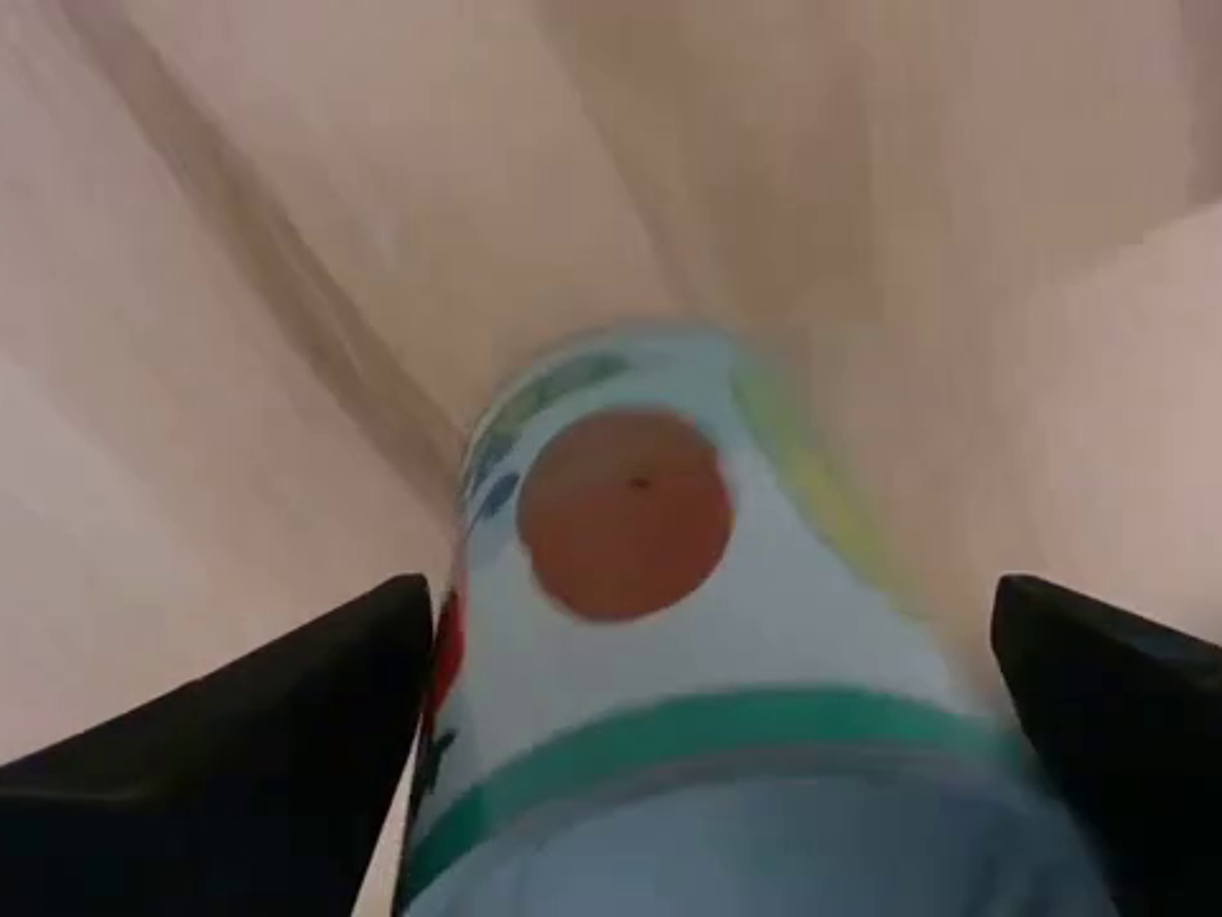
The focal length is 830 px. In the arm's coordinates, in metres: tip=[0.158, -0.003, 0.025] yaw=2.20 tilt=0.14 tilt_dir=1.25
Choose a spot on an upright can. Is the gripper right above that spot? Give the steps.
Upright can: pixel (681, 635)
Where the gripper would land: (689, 459)
Error right in the image ≈ -0.010 m
Error up in the image ≈ 0.017 m, after correcting for the viewing angle (in raw pixels, the point is below the landing spot)
Image right, in the arm's axes = (cos(yaw), sin(yaw)) = (cos(2.20), sin(2.20)) = (-0.589, 0.808)
Image up, in the arm's axes = (-sin(yaw), cos(yaw)) = (-0.808, -0.589)
Move = error right × image right + error up × image up = -0.010 × (-0.589, 0.808) + 0.017 × (-0.808, -0.589) = (-0.008, -0.018) m
Goal = tip + move = (0.158, -0.003) + (-0.008, -0.018) = (0.150, -0.021) m
Length of the move = √((-0.008)² + (-0.018)²) = 0.01970 m
Lined up (within 0.02 m)? 0.01970 < 0.02, so yes
